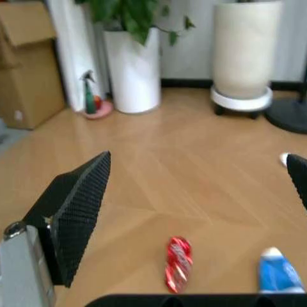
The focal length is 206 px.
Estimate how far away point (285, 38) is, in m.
1.561
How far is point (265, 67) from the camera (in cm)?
120.6
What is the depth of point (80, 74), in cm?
145.1
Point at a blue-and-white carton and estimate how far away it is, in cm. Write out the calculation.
Position in the image: (279, 274)
Opposite edges: (258, 270), (295, 270)
Size in pixels = 295 - 258 = 37 px
True size ~ 9.7 cm
Distance = focal length * true size / size in pixels = 206 * 9.7 / 37 = 54.0 cm
